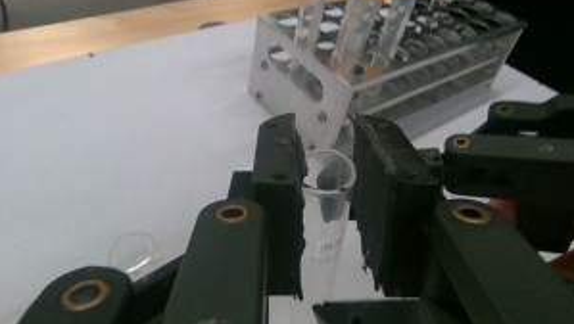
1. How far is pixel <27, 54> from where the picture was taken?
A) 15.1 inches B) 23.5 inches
A)
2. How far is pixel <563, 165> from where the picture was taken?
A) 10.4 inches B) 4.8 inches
B)
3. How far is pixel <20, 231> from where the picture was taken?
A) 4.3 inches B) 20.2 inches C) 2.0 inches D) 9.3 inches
D)
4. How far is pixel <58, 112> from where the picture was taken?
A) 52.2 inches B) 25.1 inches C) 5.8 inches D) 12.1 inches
D)
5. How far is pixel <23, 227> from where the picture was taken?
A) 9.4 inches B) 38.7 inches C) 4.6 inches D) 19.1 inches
A)
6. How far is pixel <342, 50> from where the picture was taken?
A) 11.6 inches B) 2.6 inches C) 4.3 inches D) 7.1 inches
A)
